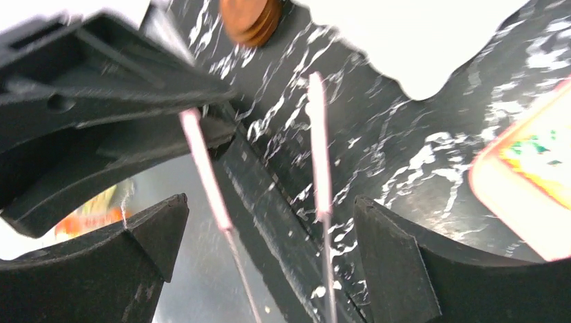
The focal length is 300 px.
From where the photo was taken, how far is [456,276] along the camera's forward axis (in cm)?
6.2

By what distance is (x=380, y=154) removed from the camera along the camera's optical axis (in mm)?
362

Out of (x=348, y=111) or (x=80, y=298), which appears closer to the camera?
(x=80, y=298)

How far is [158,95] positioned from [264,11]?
0.34 metres

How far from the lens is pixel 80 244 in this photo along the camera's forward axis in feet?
0.27

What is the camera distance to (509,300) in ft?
0.17

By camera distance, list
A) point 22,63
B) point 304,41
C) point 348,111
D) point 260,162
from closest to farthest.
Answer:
point 22,63, point 348,111, point 304,41, point 260,162

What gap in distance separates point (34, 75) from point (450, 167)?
34.4 centimetres

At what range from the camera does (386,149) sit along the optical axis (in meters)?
0.36

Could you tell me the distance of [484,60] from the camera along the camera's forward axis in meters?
0.30

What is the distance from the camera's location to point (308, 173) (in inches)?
16.73

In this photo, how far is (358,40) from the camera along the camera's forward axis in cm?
35.9

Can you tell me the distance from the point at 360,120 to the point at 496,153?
0.488 ft

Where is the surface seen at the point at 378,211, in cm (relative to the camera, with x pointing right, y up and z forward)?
(3.6, -1.9, 11.4)

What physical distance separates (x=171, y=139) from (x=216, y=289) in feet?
1.50

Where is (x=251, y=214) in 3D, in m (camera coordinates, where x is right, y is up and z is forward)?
(-0.056, -0.087, 0.491)

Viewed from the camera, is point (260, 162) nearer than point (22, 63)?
No

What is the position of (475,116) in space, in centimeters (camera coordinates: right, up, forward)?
(19.3, 4.5, 30.2)

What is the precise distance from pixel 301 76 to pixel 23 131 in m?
0.35

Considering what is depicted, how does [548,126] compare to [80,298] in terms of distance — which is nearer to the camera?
[80,298]

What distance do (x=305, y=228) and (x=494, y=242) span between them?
22.7cm

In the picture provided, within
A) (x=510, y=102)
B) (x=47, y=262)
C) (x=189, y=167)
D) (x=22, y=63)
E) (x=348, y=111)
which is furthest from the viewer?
(x=189, y=167)

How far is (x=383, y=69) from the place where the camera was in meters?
0.34
